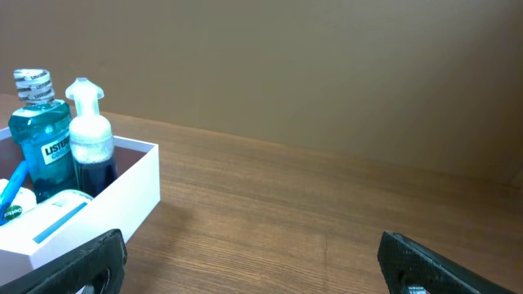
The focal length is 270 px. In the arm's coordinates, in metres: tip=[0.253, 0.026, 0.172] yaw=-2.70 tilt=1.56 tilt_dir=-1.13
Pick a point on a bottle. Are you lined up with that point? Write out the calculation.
Bottle: at (90, 126)
Going straight down, the gripper lands: below the picture
Error right in the picture ≈ -0.183 m
Error up in the picture ≈ 0.205 m
Picture right, in the arm's axes = (cos(yaw), sin(yaw)) = (cos(-2.70), sin(-2.70)) = (-0.904, -0.427)
Picture up, in the arm's axes = (-sin(yaw), cos(yaw)) = (0.427, -0.904)
Move = error right × picture right + error up × picture up = -0.183 × (-0.904, -0.427) + 0.205 × (0.427, -0.904) = (0.253, -0.107) m
Goal = tip + move = (0.253, 0.026) + (0.253, -0.107) = (0.506, -0.081) m
Length of the move = √(0.253² + (-0.107)²) = 0.275 m
Lined up (within 0.02 m)? 0.275 ≥ 0.02, so no
